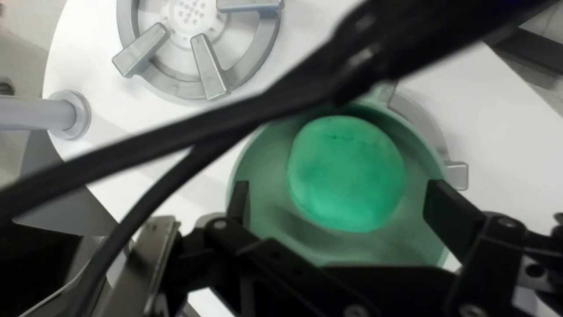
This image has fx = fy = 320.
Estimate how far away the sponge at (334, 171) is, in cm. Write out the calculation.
Actual size: about 5.9 cm
Edge pixels: (286, 165), (403, 182)
Size in the image = sqrt((403 - 286)^2 + (182 - 165)^2) = 118 px
Depth = focal length * actual size / size in the image = 320 * 5.9 / 118 = 16.0 cm
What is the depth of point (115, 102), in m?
0.277
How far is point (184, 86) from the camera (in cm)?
25.4
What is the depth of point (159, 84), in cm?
25.7
